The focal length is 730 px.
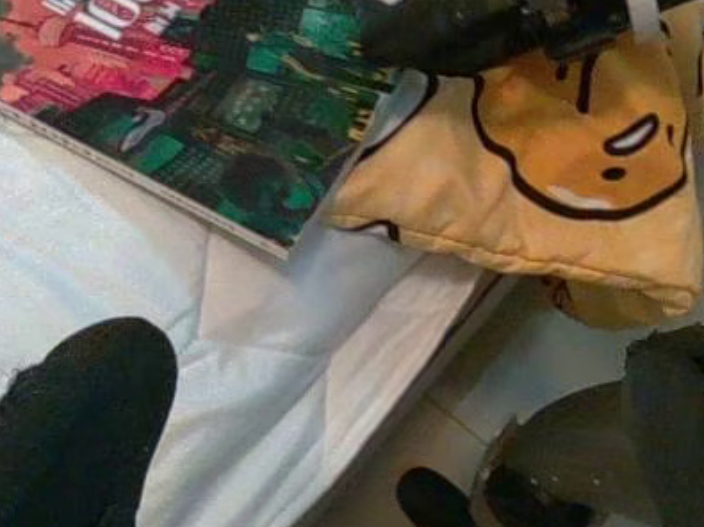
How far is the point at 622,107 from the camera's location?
15.10 inches

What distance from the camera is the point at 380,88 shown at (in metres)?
0.347

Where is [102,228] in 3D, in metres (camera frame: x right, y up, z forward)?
(-0.105, 0.014, 0.309)

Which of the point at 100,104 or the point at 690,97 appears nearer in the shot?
the point at 100,104

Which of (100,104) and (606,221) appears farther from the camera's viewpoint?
(606,221)

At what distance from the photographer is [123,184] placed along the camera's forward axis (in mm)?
318

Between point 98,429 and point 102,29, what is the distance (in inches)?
11.93

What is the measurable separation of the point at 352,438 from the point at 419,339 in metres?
0.066

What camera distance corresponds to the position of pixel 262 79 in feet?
1.104

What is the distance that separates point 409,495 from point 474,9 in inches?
26.00

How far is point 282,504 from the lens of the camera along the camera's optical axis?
362 millimetres

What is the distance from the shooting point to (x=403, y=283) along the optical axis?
0.401m

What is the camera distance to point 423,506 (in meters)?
0.833

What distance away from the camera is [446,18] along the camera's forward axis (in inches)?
12.08

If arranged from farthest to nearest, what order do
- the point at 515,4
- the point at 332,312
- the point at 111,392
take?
the point at 332,312, the point at 515,4, the point at 111,392

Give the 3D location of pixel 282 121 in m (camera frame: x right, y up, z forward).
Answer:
(-0.031, 0.062, 0.330)

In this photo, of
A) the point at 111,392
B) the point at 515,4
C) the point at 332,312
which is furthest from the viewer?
the point at 332,312

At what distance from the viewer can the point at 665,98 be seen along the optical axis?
38.6 cm

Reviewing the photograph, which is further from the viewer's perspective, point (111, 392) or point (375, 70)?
point (375, 70)

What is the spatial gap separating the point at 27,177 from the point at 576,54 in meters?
0.238

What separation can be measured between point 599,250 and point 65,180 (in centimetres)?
26.5

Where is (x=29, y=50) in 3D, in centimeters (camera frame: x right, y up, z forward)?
(-14.3, 9.4, 32.7)

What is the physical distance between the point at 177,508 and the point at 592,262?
241 millimetres
